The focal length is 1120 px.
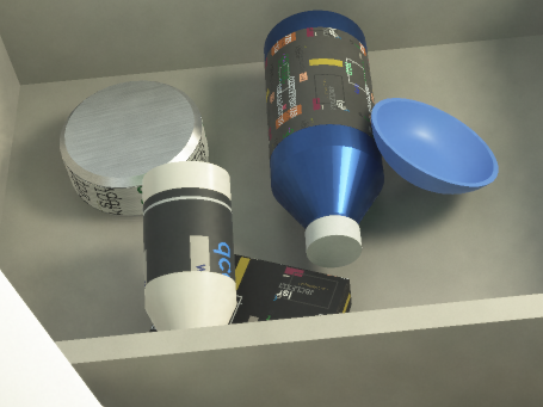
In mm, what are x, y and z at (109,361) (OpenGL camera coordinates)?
(-68, -66, -473)

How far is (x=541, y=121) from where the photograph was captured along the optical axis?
68.3cm

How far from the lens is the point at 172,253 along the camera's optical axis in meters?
0.555

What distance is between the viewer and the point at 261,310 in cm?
58.7

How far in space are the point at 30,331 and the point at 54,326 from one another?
0.333 m

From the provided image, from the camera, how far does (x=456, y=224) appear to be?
0.641m

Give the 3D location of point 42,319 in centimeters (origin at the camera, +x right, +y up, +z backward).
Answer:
(-12.7, -6.4, -63.1)

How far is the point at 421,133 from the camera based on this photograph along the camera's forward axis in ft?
2.152

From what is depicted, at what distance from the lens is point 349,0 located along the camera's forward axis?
701mm

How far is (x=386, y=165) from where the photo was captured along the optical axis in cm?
67.4

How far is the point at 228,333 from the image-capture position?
1.555 feet

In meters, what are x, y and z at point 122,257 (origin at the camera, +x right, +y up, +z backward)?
(-0.086, -0.031, -0.652)

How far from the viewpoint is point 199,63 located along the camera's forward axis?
0.739m
